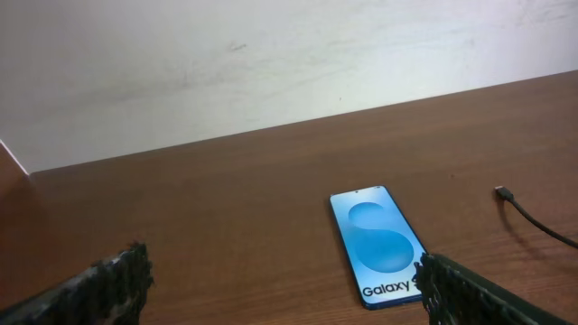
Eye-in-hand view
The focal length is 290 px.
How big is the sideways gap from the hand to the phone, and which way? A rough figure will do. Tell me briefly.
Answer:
I'd say 97 millimetres right.
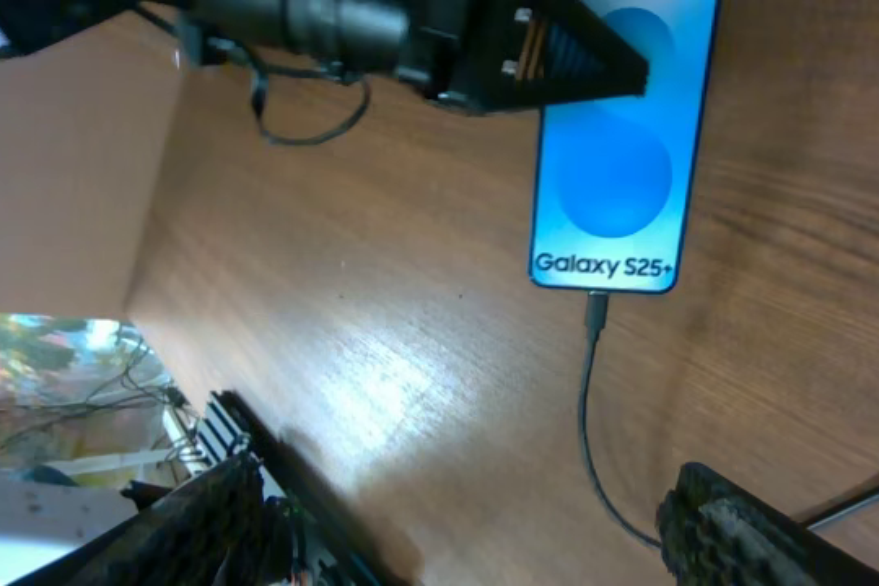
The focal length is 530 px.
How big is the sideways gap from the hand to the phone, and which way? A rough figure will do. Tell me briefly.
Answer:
I'd say 66 millimetres right.
